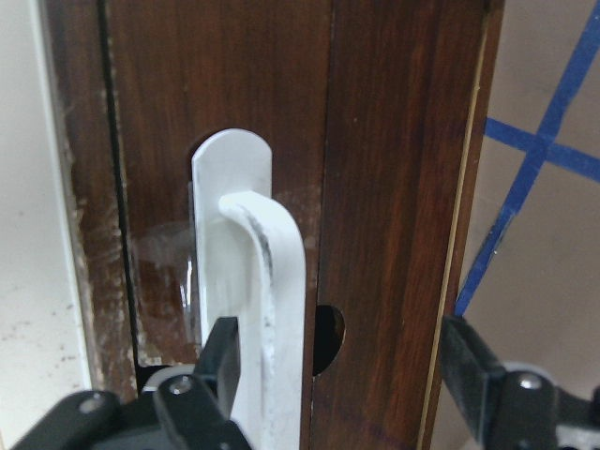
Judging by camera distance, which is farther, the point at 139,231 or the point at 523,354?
the point at 523,354

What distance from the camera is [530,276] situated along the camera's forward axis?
23.6 centimetres

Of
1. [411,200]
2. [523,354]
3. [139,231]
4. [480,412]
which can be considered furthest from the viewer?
[523,354]

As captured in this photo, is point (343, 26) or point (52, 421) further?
point (343, 26)

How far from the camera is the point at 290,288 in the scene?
0.447ft

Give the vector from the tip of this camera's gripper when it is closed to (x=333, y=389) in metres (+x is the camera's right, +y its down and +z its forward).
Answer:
(0.002, 0.046, 0.065)

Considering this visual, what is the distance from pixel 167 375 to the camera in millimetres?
157

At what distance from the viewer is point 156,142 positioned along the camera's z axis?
13.4 cm

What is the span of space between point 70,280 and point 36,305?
0.038ft

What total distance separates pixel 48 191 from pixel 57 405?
60mm

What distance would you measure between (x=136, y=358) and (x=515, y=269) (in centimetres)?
19.7

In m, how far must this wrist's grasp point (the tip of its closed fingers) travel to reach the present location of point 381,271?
0.069

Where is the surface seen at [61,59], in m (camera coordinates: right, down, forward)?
(-0.064, -0.043, 0.114)

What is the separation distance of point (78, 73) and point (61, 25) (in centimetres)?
1.2

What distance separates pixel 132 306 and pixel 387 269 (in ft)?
0.417

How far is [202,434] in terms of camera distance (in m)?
0.079

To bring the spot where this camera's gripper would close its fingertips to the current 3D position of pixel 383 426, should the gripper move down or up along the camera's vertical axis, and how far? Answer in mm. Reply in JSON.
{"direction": "down", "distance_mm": 83}

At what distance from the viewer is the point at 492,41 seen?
223 mm

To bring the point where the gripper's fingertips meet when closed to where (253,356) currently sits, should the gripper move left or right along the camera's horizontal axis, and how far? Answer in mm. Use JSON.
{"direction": "left", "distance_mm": 30}

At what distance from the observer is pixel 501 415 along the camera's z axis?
0.085 meters

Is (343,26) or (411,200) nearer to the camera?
(343,26)

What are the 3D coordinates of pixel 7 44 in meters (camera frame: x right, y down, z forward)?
(-0.076, -0.045, 0.110)

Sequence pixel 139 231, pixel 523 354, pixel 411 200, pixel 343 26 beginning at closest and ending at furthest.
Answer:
pixel 139 231
pixel 343 26
pixel 411 200
pixel 523 354

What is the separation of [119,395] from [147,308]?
3.2 centimetres

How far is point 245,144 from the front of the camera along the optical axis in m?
0.149

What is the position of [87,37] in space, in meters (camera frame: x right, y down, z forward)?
(-0.058, -0.049, 0.116)

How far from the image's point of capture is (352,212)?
0.645 feet
